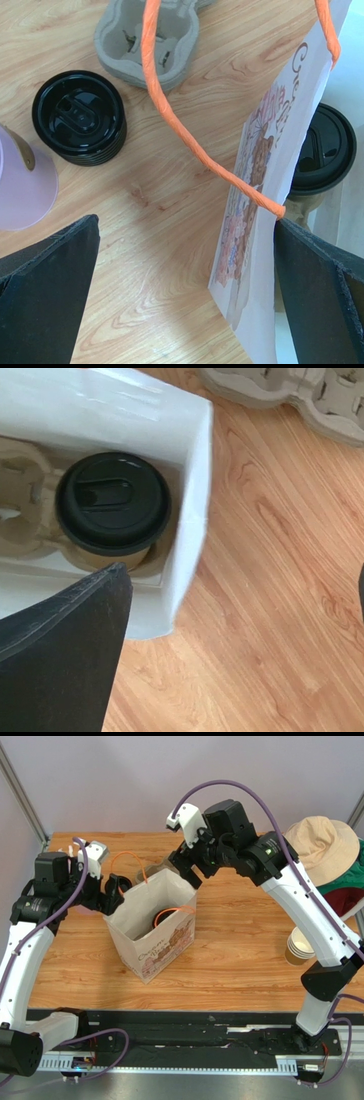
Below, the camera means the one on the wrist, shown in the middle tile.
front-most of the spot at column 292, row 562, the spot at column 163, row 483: the spot at column 163, row 483
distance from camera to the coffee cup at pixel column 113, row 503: 34.8 cm
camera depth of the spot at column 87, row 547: 34.6 cm
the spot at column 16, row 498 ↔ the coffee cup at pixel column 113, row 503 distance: 11.0 cm
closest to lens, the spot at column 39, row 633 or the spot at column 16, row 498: the spot at column 39, row 633
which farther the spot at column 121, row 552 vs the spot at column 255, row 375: the spot at column 255, row 375
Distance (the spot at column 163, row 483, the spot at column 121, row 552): 6.0 cm
